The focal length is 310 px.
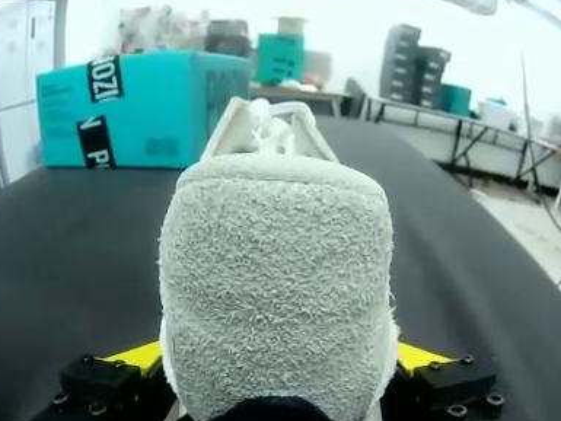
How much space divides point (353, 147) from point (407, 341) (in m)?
0.460

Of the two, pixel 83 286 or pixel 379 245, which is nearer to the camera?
pixel 379 245

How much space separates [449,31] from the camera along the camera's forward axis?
2446 mm

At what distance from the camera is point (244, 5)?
2608mm

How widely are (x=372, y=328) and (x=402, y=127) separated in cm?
339.6

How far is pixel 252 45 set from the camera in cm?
265.8

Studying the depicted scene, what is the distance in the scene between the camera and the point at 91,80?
33.7cm

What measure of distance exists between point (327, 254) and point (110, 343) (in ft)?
0.476

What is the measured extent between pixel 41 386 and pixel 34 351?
27 millimetres

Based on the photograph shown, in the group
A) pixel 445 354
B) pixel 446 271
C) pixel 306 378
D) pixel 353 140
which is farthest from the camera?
pixel 353 140

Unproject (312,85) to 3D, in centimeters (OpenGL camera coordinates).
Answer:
(29.0, 114.5, -263.7)

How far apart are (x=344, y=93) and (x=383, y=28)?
98.2 cm

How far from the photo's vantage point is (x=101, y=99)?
0.349 meters

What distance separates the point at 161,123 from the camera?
363 mm

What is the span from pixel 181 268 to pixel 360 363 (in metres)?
0.044

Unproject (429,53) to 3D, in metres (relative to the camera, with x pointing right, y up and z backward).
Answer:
(1.335, 1.440, -2.291)

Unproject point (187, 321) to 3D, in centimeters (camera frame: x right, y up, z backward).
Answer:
(-2.0, -2.3, -6.0)

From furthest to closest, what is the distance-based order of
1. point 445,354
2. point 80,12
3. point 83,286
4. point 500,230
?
1. point 80,12
2. point 500,230
3. point 83,286
4. point 445,354

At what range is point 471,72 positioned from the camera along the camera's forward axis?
2.572 m

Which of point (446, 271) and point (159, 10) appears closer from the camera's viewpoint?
point (446, 271)

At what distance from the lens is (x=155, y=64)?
0.328 metres

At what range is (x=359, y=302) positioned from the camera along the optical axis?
2.38 inches
